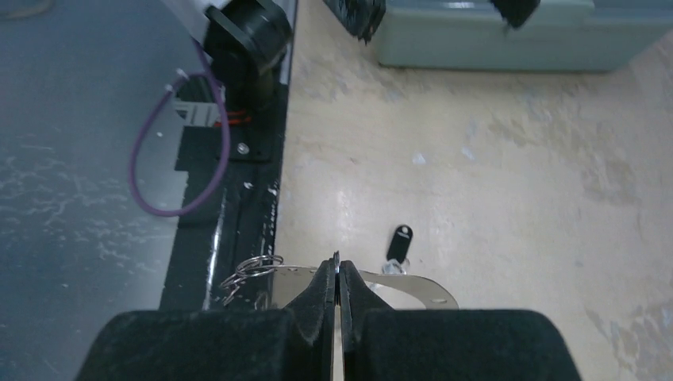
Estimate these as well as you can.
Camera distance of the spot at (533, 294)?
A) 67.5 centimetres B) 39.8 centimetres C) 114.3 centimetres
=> B)
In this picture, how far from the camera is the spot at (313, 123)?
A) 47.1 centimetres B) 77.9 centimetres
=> A)
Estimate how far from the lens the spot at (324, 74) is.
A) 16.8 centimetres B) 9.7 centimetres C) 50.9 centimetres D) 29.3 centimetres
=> C)
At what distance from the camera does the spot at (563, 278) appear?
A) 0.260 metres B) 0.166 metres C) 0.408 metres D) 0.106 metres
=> C)
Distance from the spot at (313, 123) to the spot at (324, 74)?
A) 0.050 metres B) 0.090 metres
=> B)
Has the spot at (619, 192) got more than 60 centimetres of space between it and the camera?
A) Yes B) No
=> B)
